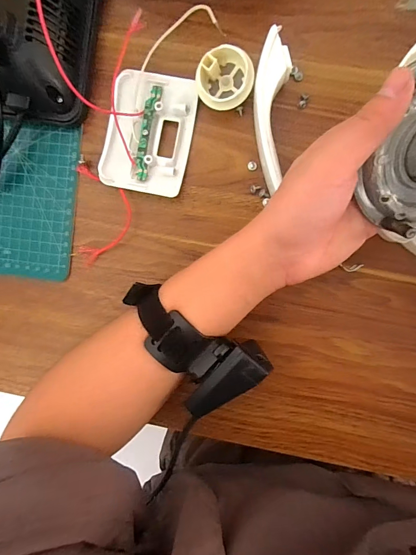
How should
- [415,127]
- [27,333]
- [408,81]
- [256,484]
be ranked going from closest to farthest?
1. [408,81]
2. [415,127]
3. [256,484]
4. [27,333]

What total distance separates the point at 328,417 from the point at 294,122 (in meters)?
0.262

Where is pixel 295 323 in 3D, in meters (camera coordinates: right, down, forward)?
(0.078, 0.041, 0.305)

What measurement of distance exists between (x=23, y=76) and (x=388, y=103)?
0.268 metres

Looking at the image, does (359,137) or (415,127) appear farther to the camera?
(415,127)

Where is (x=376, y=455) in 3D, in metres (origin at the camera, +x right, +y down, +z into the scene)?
(0.149, 0.157, 0.303)

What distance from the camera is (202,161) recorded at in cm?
30.2

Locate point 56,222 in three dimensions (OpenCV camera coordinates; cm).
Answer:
(-13.8, -5.0, 31.1)

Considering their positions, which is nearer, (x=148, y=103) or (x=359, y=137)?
(x=359, y=137)

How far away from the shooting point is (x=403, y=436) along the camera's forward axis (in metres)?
0.300

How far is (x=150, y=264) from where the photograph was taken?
30.9 cm

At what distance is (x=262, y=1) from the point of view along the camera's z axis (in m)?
0.293

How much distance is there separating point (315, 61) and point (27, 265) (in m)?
0.314

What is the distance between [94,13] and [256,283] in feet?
0.914

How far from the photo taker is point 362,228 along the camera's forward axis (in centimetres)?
24.4

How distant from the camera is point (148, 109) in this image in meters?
0.291

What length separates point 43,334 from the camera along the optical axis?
0.321 meters

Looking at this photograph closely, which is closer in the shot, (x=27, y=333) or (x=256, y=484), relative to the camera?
(x=256, y=484)

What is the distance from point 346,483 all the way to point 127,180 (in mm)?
321

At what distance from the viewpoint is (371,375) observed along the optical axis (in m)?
0.300

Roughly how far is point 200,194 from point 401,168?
0.154 meters

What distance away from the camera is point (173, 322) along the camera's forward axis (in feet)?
0.780

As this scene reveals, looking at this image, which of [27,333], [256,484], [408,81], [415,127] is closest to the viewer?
[408,81]
